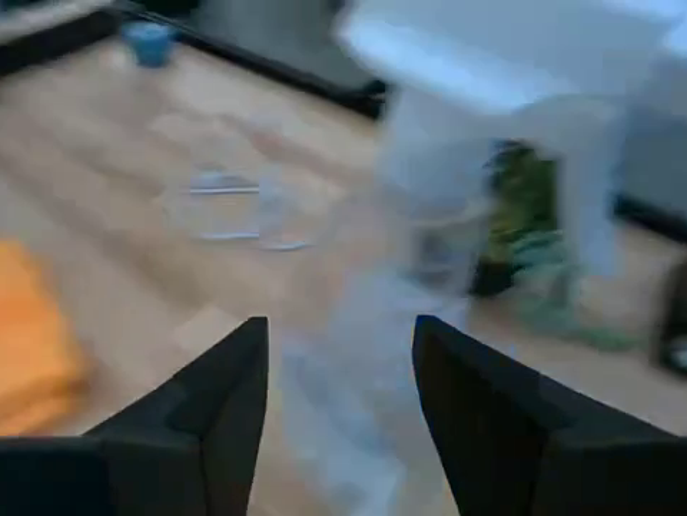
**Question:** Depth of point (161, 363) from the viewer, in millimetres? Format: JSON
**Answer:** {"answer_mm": 326}

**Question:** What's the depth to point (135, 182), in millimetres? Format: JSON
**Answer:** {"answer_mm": 449}

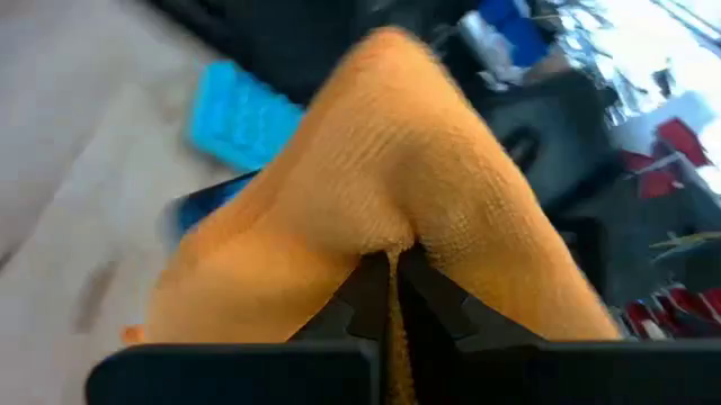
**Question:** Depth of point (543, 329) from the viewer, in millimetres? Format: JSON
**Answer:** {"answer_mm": 92}

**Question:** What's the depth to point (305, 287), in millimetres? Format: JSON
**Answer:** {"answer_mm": 99}

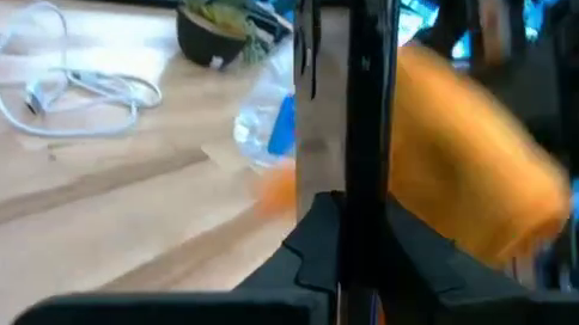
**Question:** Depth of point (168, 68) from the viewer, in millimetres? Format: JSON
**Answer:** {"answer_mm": 506}

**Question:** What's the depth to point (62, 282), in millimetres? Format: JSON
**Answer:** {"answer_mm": 240}

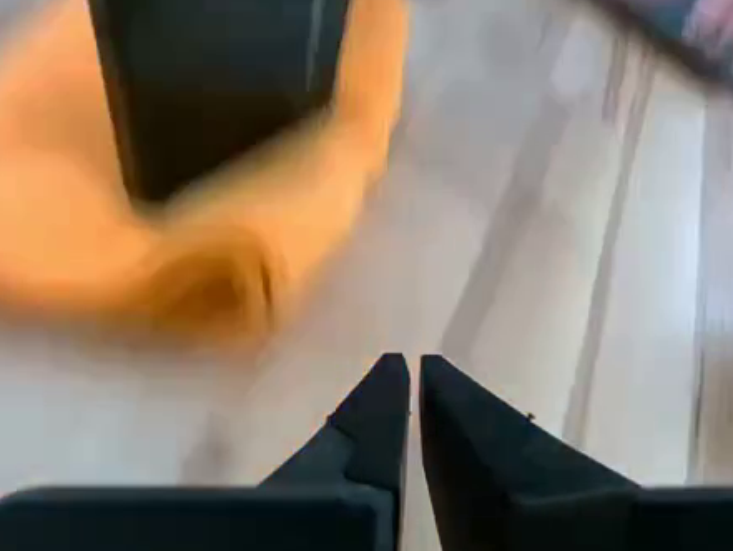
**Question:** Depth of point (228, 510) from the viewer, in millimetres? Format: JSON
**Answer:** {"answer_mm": 34}

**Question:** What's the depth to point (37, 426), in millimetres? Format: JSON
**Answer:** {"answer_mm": 110}

